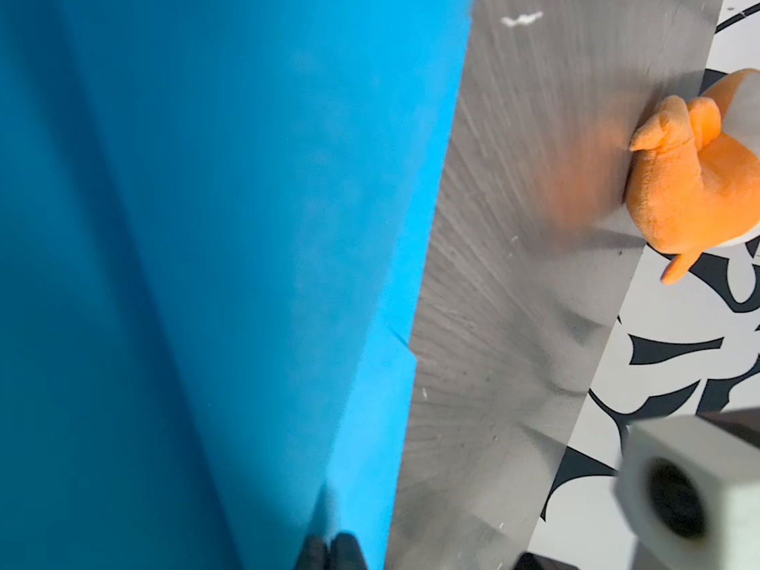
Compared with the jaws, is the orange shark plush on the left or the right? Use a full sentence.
To reach the orange shark plush, the hand has to go right.
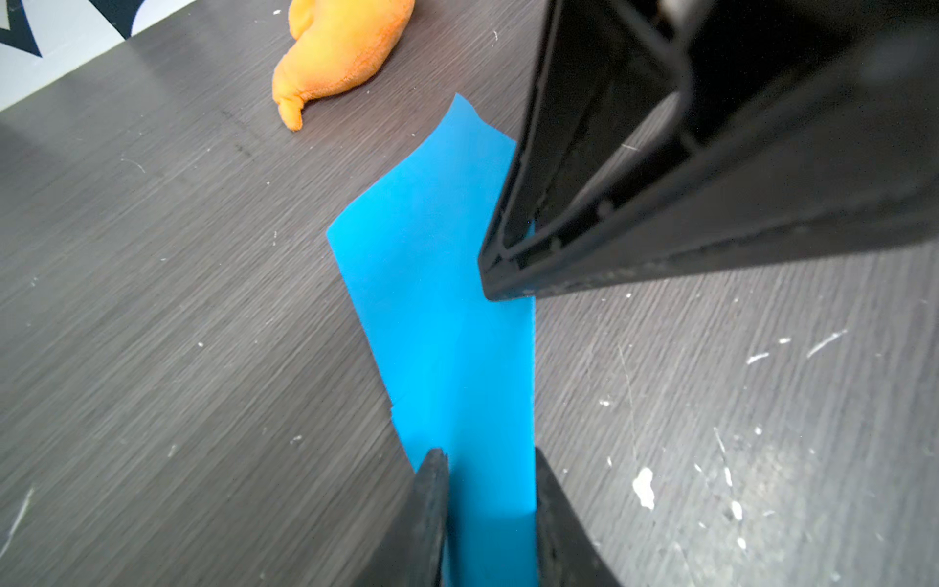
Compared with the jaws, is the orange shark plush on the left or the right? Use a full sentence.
To reach the orange shark plush, the hand has to go left.
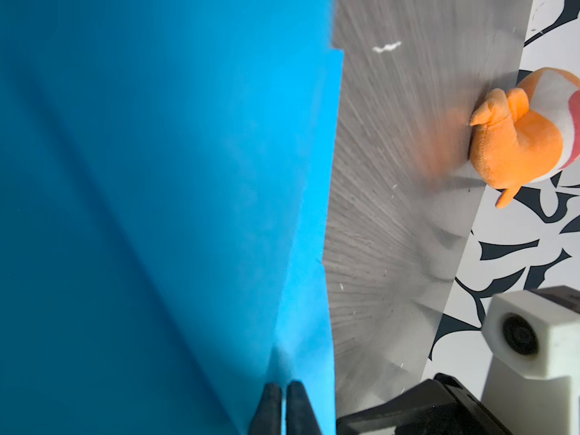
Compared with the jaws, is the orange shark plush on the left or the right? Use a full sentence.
To reach the orange shark plush, the hand has to go right.
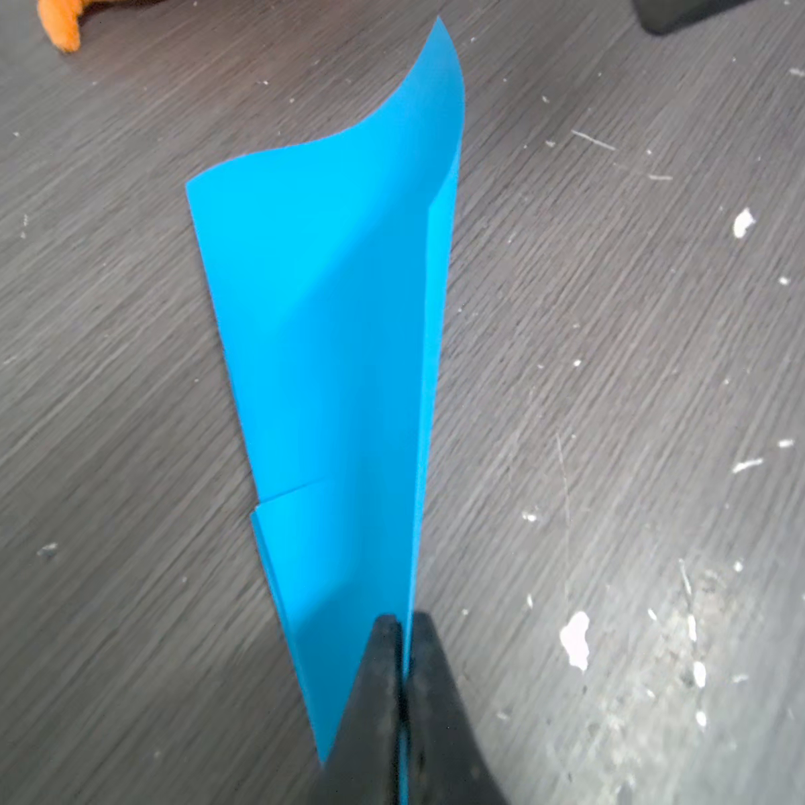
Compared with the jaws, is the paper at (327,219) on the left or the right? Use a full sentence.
To reach the paper, the hand has to go left.
